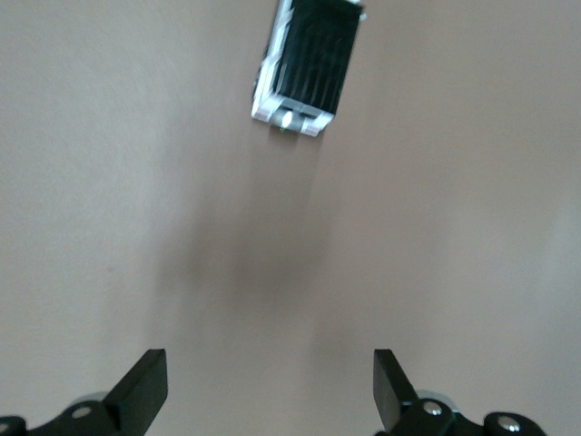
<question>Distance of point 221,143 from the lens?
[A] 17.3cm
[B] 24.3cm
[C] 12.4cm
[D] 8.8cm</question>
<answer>B</answer>
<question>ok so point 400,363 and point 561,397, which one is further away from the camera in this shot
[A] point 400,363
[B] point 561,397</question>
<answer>B</answer>
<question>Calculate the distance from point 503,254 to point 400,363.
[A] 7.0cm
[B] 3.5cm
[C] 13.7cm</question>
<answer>C</answer>
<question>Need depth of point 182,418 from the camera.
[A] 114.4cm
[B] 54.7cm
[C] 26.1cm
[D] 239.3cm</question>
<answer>C</answer>
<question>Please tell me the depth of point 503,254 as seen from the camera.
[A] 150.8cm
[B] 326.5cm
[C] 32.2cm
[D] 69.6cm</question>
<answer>C</answer>
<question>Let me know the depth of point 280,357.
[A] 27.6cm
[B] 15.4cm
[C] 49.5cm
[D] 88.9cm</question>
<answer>A</answer>
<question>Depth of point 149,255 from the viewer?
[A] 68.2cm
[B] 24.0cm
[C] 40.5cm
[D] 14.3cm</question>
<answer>B</answer>
